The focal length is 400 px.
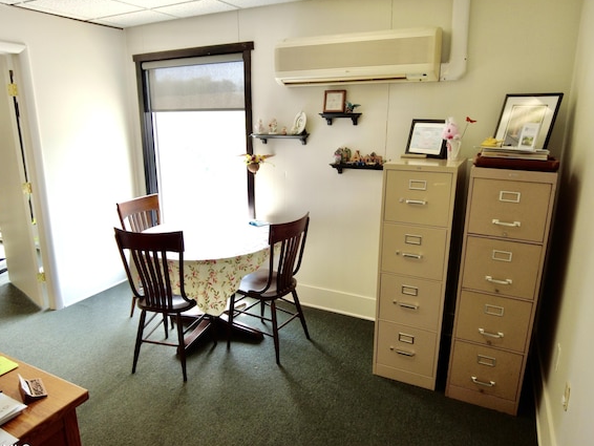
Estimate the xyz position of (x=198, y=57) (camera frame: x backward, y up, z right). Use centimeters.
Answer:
(-335, 140, -83)

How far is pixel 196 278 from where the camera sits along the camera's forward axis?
8.05 ft

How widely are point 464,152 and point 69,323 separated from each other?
318 centimetres

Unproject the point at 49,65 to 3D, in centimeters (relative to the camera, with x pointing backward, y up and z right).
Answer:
(-311, 124, -194)

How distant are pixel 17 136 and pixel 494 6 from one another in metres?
3.51

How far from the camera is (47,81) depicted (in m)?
3.11

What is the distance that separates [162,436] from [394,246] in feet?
5.18

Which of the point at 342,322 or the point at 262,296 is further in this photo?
the point at 342,322

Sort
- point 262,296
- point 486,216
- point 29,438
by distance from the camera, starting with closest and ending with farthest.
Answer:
1. point 29,438
2. point 486,216
3. point 262,296

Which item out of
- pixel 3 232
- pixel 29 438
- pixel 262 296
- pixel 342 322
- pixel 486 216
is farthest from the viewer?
pixel 3 232

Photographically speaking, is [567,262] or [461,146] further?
[461,146]

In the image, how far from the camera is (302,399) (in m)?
2.27

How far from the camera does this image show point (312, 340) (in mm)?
2868

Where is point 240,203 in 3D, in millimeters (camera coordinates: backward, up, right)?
(-3640, 182, -512)

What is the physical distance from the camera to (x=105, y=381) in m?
2.43

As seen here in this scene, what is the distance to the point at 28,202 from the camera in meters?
3.24

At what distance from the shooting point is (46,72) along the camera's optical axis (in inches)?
122

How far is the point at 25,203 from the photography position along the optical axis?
10.7 ft

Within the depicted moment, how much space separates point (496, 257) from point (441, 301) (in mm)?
398

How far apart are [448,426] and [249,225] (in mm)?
1914

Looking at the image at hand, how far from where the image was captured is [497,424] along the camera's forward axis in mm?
2097

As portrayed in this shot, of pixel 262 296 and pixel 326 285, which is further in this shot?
pixel 326 285

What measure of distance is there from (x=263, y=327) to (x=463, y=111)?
207 cm
